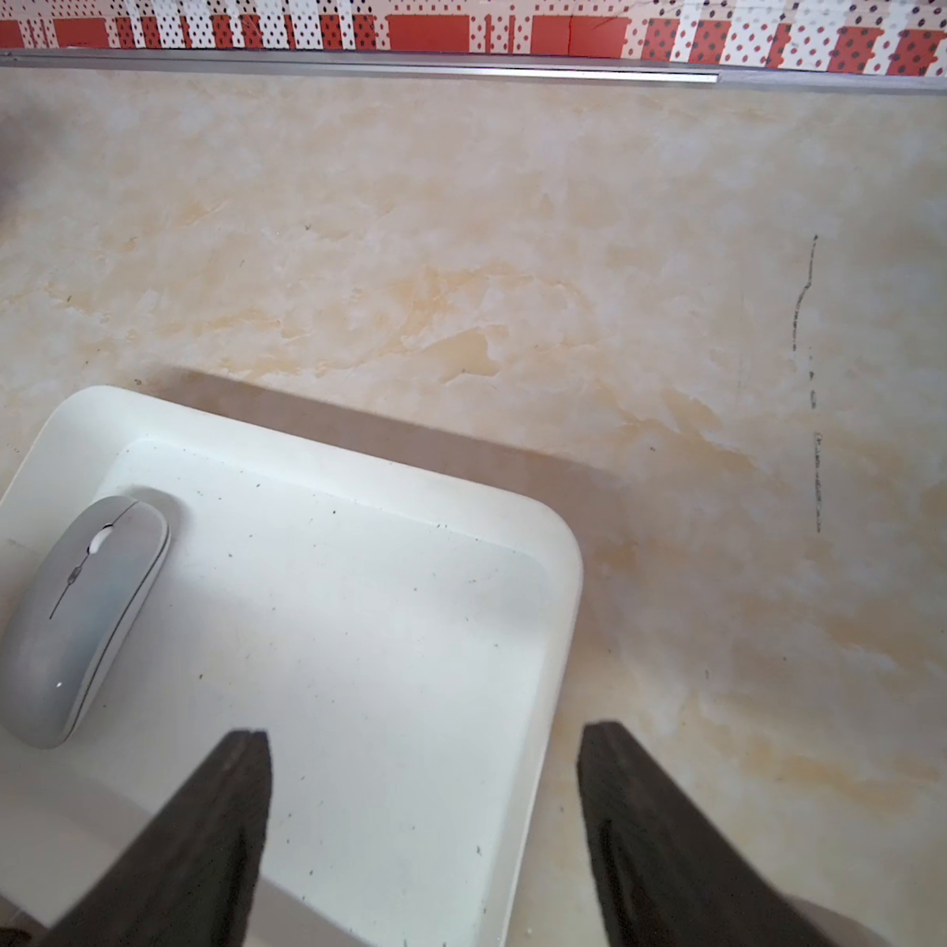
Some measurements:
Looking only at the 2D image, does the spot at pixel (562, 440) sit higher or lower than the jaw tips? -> Higher
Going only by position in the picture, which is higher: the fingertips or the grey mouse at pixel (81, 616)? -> The grey mouse at pixel (81, 616)
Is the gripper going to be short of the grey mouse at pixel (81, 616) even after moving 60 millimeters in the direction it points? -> Yes
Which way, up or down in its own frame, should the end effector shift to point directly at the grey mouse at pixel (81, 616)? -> down
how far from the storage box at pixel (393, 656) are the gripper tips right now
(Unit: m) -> 0.141
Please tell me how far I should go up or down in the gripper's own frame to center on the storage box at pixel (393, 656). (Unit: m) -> down: 0.086
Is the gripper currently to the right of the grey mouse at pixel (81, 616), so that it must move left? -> Yes
